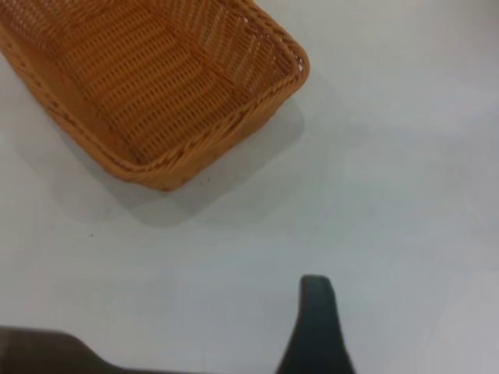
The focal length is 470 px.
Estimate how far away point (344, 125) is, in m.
0.493
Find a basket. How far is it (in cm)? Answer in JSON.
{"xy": [157, 85], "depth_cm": 49.8}
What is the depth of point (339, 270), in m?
0.428
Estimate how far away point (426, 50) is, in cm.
53.7
